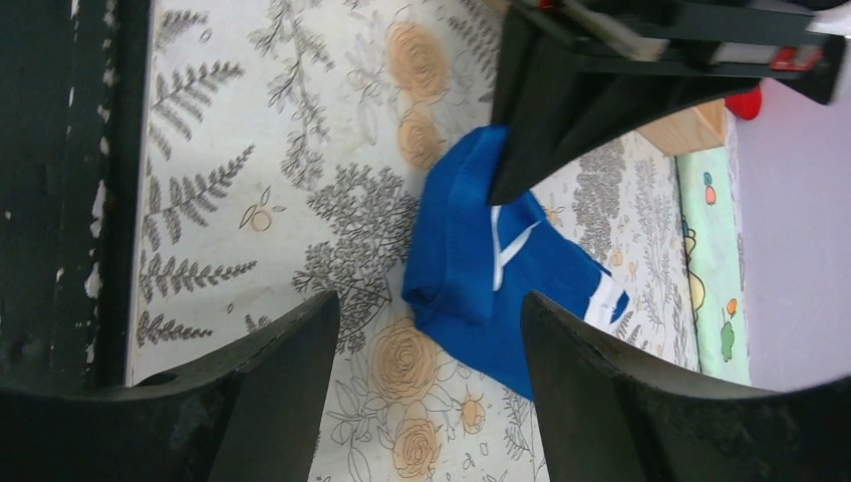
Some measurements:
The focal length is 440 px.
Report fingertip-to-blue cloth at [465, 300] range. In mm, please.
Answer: Roughly 41 millimetres.
